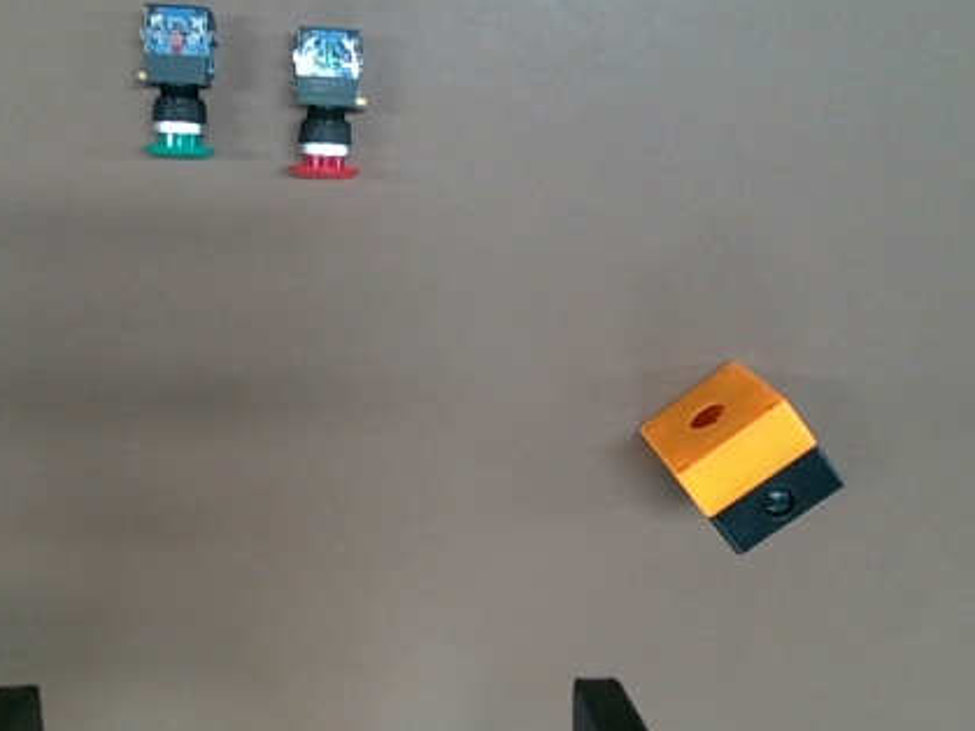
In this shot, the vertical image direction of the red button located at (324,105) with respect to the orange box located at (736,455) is up.
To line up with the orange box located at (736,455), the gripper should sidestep right.
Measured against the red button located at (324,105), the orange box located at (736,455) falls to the right in the image.
